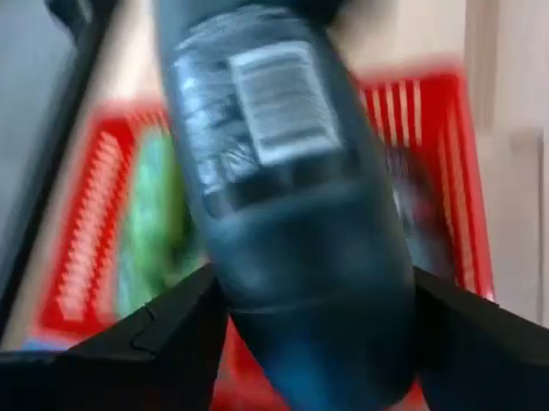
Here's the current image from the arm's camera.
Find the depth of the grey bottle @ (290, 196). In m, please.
around 0.075m
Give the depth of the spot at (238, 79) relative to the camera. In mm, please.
around 78mm
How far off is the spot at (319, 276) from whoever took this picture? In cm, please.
around 7.5cm
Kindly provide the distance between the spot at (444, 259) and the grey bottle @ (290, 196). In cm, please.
around 12.9cm
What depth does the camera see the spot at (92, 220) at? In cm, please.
around 25.3cm
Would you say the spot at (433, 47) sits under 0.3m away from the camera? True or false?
true
